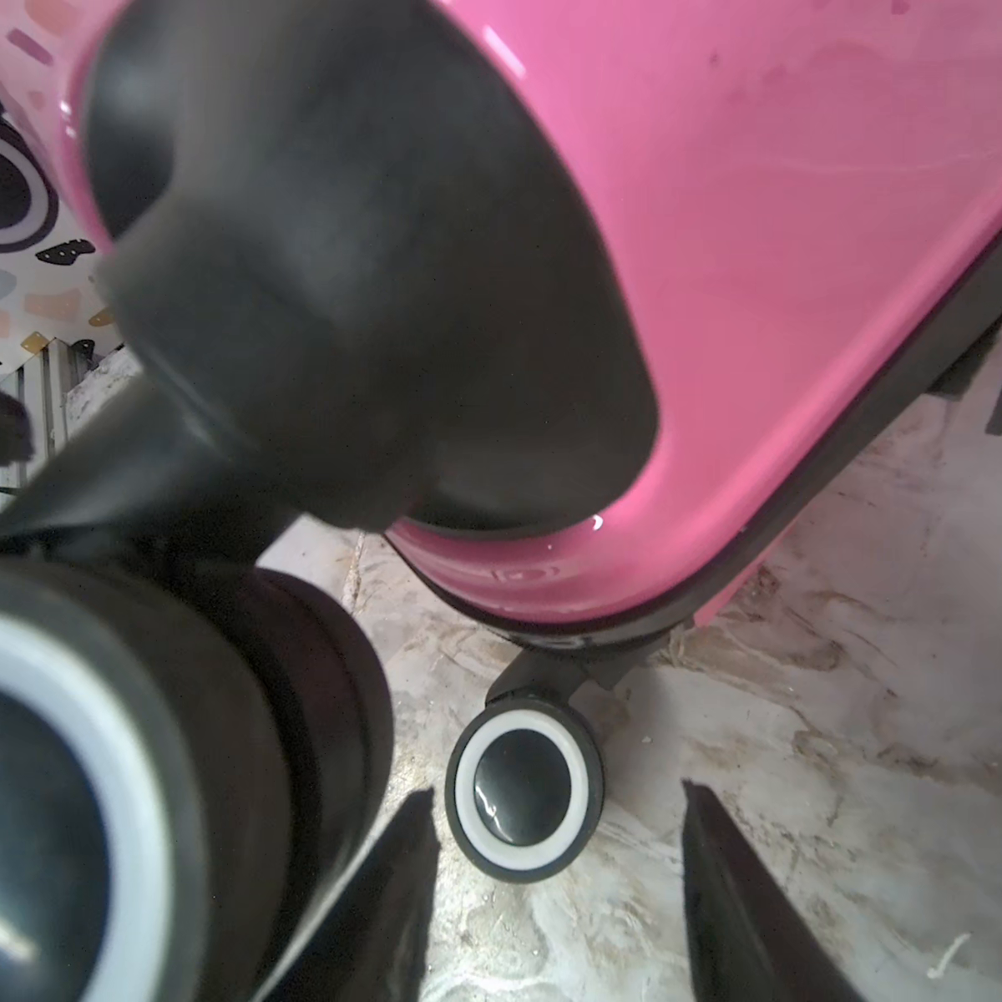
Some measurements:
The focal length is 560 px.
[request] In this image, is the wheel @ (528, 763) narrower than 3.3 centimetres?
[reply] no
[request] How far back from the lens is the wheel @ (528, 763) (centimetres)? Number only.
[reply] 18.3
